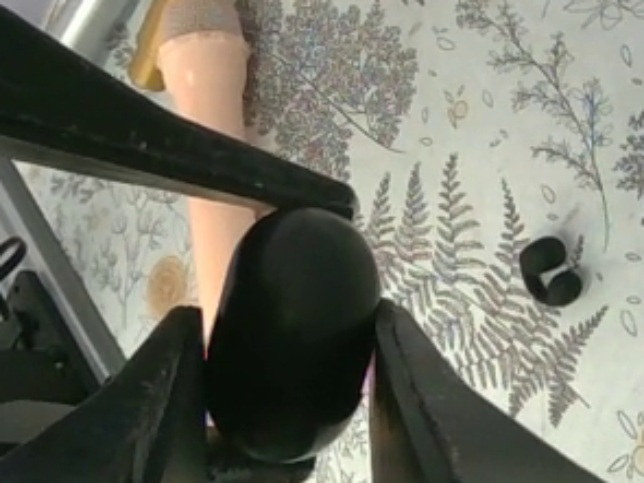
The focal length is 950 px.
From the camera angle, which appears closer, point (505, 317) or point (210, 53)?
point (505, 317)

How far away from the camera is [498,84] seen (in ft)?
1.29

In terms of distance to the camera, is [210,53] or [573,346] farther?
[210,53]

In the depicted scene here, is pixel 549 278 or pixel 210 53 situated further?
pixel 210 53

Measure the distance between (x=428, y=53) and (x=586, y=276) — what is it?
0.419ft

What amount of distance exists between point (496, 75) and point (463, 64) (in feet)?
0.06

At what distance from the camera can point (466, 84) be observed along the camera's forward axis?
1.329 ft

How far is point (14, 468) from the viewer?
83 millimetres

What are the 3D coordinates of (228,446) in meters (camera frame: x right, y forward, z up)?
(-0.015, 0.147, -0.032)

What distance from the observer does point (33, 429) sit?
14.4cm

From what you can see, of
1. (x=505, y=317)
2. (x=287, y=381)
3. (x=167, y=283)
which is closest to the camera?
(x=287, y=381)

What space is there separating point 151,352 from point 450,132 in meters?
0.30

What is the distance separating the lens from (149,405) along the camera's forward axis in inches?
3.92

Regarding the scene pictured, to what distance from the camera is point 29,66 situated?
0.13 meters

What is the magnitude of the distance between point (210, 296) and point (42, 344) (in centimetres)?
20.1

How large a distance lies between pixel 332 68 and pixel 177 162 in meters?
0.33

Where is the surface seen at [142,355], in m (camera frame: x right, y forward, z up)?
(-0.022, 0.118, -0.014)

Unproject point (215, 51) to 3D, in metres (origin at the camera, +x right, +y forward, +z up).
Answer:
(-0.055, 0.479, 0.097)

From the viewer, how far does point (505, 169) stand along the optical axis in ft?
1.26

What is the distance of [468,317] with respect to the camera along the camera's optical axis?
1.282ft

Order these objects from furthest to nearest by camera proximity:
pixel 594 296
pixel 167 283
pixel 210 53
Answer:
pixel 167 283 > pixel 210 53 > pixel 594 296

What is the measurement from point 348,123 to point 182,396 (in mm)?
355

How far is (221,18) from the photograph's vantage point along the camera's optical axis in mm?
487
